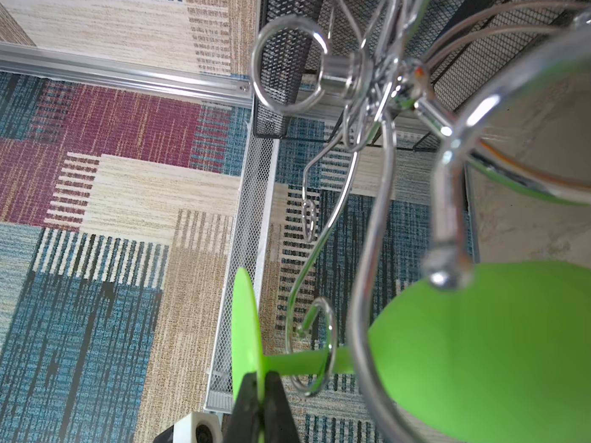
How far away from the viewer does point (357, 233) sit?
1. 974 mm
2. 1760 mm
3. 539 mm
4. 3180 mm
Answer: 3. 539 mm
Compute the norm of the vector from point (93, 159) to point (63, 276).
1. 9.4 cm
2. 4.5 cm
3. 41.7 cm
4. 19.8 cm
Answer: 4. 19.8 cm
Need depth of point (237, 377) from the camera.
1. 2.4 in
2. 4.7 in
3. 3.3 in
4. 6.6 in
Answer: 2. 4.7 in
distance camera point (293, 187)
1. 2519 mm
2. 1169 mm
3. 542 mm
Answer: 3. 542 mm
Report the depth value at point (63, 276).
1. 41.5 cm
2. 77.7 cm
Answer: 1. 41.5 cm
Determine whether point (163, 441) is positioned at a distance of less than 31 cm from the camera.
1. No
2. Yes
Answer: 2. Yes
